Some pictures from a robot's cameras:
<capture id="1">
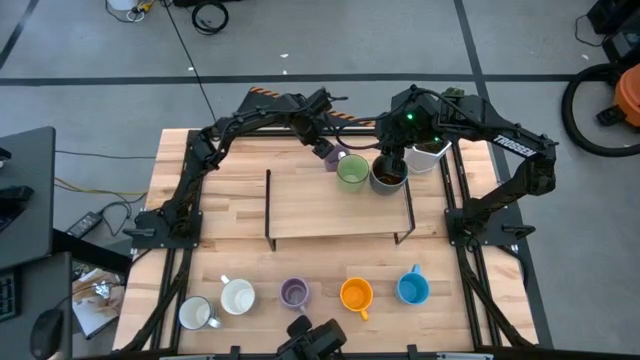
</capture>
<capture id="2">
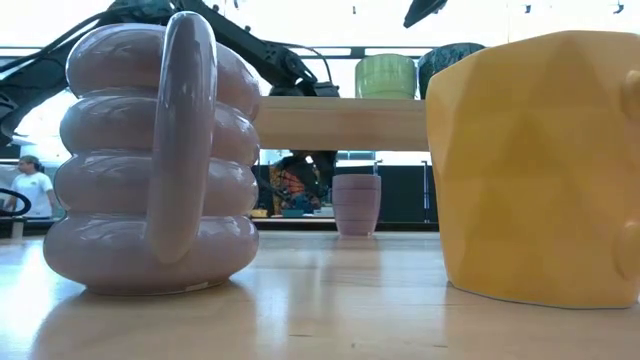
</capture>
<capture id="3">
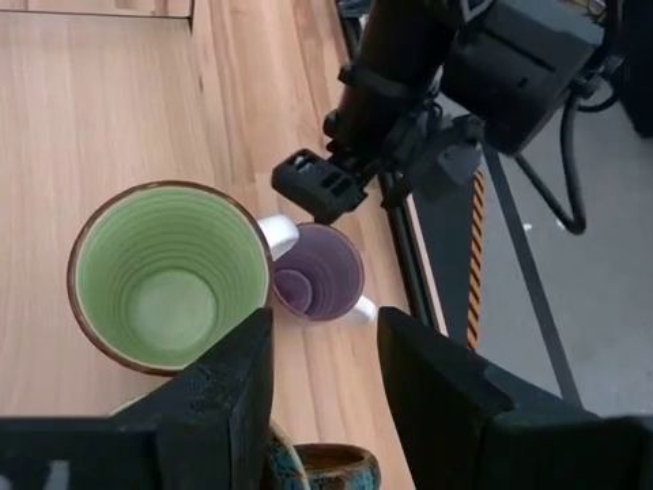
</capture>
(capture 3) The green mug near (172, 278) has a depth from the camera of 26.2 centimetres.
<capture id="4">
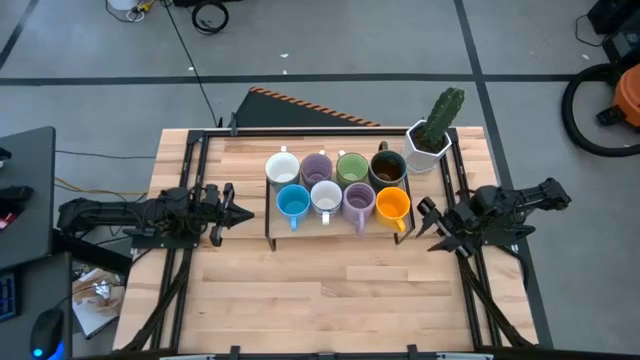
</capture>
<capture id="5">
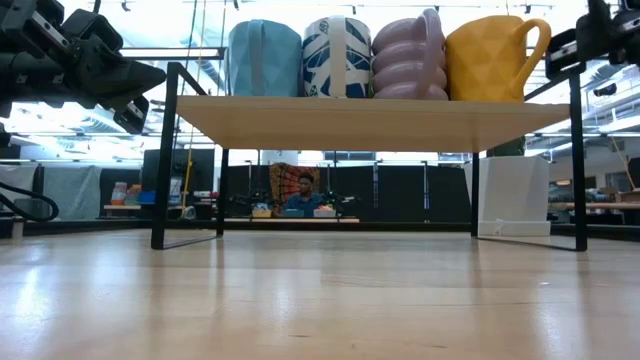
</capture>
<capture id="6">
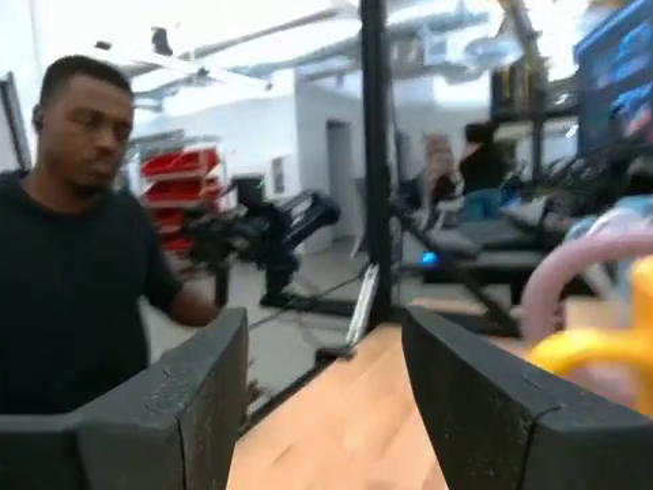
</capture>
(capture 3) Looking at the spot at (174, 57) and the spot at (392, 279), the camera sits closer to the spot at (174, 57).
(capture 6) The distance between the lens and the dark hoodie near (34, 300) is 60.5 centimetres.
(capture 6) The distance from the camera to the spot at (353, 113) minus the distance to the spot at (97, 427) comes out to 540.3 centimetres.
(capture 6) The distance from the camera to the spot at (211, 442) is 7.2 centimetres.
